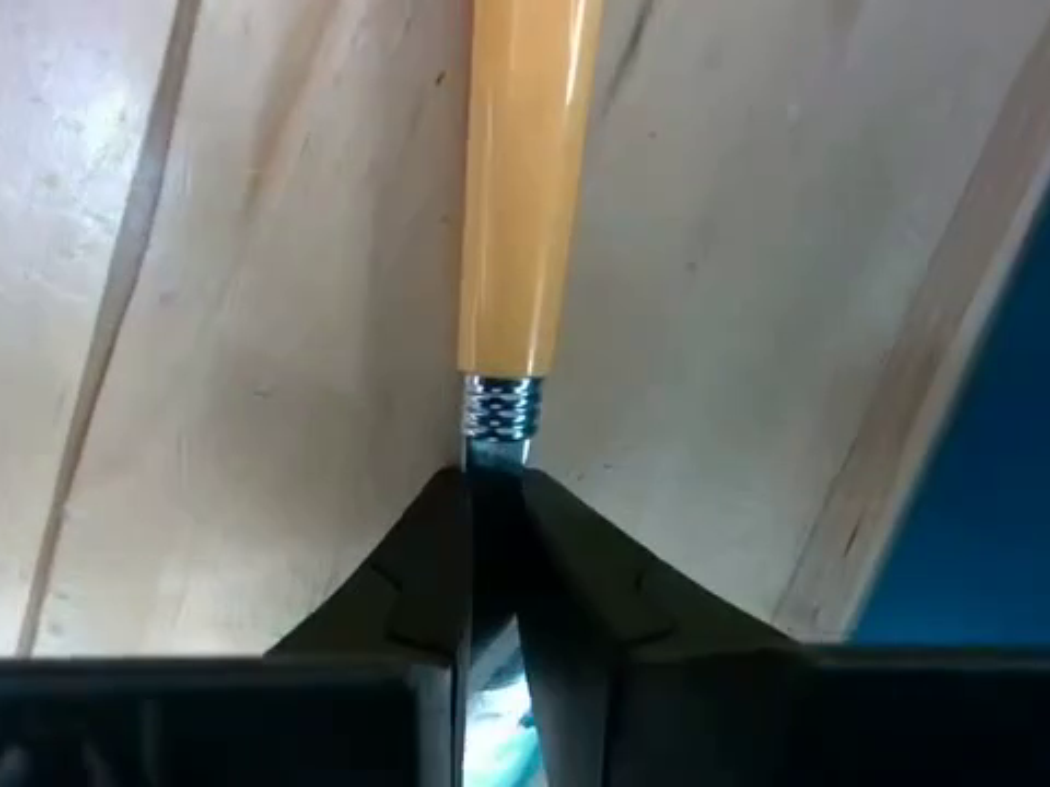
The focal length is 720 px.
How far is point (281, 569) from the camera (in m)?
0.105
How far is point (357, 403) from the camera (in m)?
0.100
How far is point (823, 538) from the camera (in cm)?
12.5
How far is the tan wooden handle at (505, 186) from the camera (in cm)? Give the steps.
Physical size ≈ 1.4 cm
Endpoints: (465, 185), (577, 190)
Apparent size = √((577 - 465)² + (190 - 185)²) = 112 px
Depth = focal length × physical size / apparent size = 720 × 1.4 / 112 = 9.0 cm
